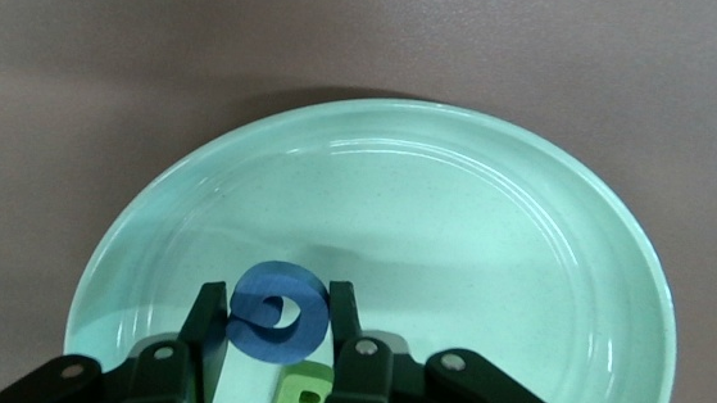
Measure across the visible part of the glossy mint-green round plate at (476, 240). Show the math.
Real size ≈ 16.6 cm
Edges: (120, 216), (667, 288)
Size in the image = √((667 − 120)² + (288 − 216)²) = 552 px
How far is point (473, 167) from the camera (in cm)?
16.0
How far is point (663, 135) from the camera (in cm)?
16.5
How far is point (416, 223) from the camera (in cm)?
16.8
